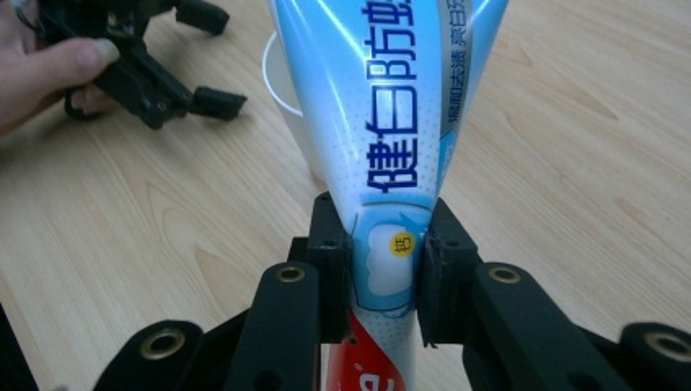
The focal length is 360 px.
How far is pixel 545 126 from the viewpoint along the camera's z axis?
0.26 meters

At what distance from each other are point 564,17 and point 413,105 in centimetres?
29.9

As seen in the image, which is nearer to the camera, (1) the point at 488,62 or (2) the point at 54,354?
(2) the point at 54,354

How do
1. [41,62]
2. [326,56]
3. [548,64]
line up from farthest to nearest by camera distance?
[548,64] → [41,62] → [326,56]

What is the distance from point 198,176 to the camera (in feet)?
0.88

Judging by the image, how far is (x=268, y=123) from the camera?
28.1 cm

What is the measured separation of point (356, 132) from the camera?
76 millimetres

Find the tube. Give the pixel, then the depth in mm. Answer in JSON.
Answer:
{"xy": [383, 123], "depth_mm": 75}

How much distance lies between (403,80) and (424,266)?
0.138 feet

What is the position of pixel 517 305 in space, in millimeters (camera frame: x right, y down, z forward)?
(30, 19, 61)

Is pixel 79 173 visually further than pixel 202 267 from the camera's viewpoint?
Yes

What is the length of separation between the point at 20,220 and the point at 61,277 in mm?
65

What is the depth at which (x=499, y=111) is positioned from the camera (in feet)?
0.86

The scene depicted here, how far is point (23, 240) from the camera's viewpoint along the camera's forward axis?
0.26m

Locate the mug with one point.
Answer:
[281, 74]

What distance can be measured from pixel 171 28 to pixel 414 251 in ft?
1.16

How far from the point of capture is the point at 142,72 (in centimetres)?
23.4

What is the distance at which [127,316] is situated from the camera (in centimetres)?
23.4

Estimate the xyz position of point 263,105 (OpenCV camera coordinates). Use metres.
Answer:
(-0.066, -0.073, 0.288)
